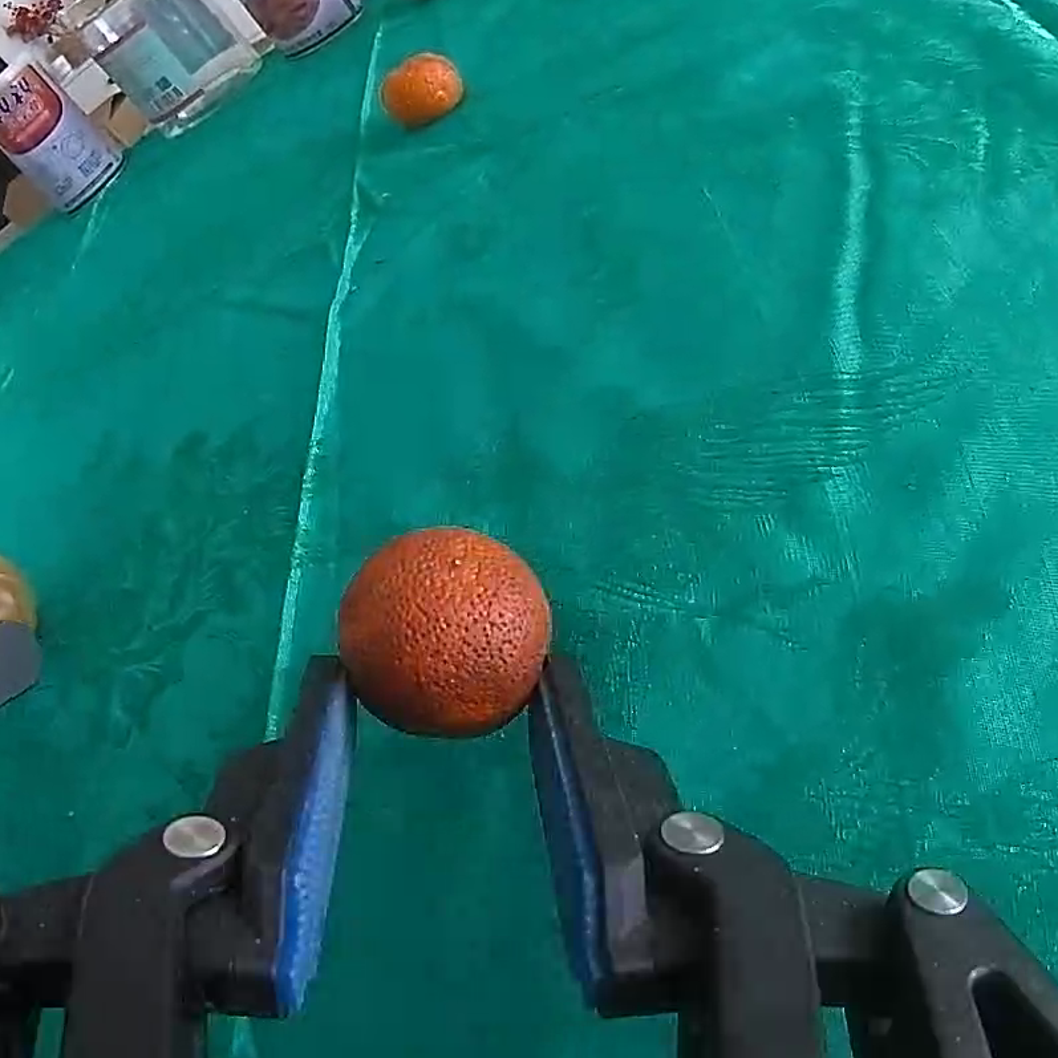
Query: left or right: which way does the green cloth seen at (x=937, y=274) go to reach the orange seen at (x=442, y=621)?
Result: left
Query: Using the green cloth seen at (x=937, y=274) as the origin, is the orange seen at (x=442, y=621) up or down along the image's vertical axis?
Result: down
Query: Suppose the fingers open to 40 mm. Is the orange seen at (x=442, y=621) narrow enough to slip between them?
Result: yes
